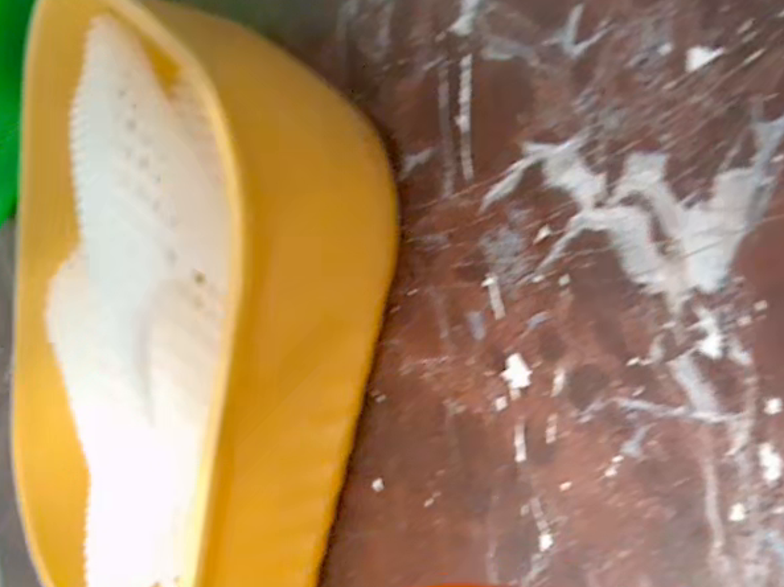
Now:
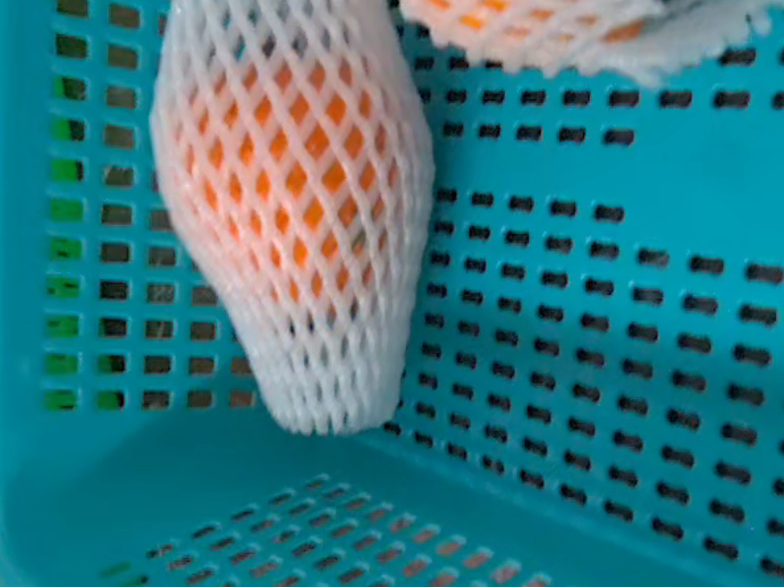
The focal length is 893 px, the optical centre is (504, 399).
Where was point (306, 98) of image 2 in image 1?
out of view
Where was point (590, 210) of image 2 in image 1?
out of view
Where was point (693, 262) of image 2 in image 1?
out of view
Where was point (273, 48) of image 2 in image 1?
out of view
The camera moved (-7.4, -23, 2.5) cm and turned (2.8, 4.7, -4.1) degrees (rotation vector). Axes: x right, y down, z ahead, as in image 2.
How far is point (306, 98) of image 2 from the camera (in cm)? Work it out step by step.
Same point in image 1: out of view, so can't triangulate
Depth ≈ 22.4 cm
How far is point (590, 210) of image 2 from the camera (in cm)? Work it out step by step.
Same point in image 1: out of view, so can't triangulate
Depth ≈ 23.5 cm
